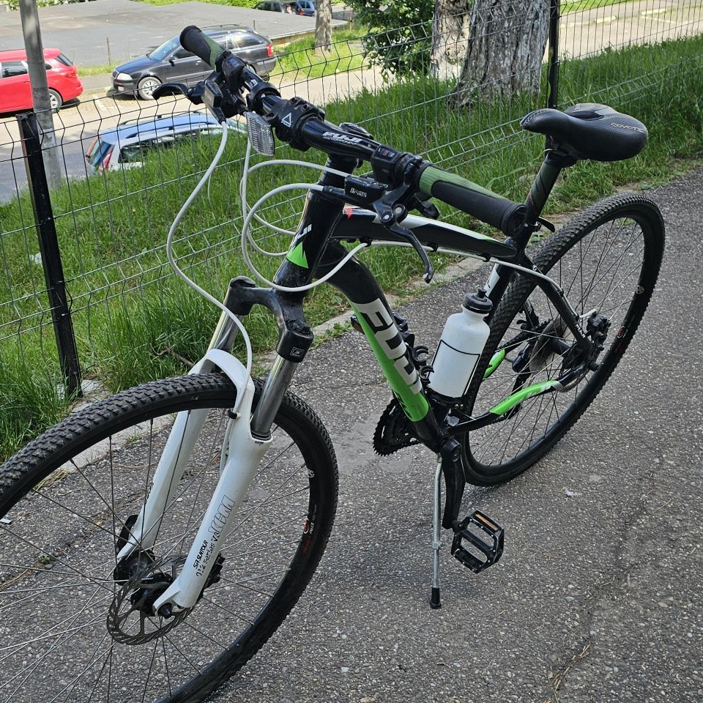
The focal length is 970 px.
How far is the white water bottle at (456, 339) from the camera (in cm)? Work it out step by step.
Edge pixels: (482, 292), (439, 395)
Physical span ~ 31.0 cm
Span in the image = sqrt((482 - 439)**2 + (395 - 292)**2) = 112 px
Depth = focal length * physical span / span in the image = 970 * 31.0 / 112 = 268.5 cm
